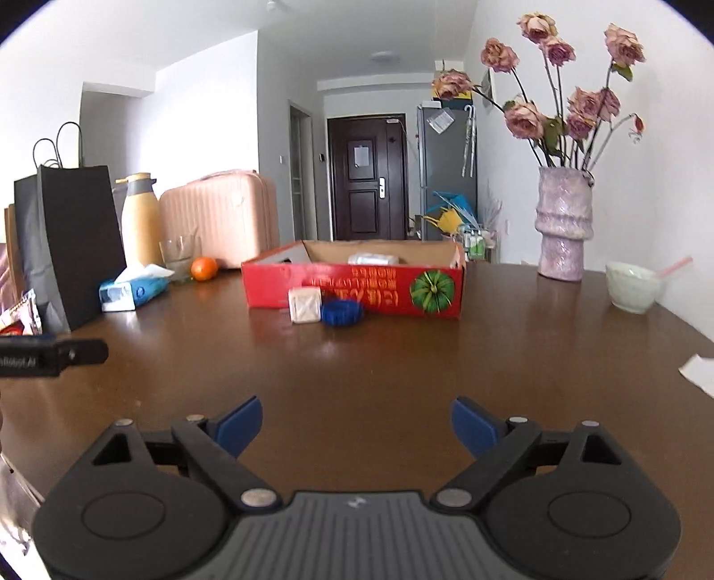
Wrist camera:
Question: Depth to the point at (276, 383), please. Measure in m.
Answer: Estimated at 0.304 m.

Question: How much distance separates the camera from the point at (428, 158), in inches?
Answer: 113.1 in or so.

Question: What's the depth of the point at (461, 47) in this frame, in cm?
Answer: Approximately 248.7 cm.

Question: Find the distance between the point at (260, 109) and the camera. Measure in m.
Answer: Maybe 2.586 m.

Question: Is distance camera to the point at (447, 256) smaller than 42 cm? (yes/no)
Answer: no

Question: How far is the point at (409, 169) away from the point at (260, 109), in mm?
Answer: 2542 mm or so.

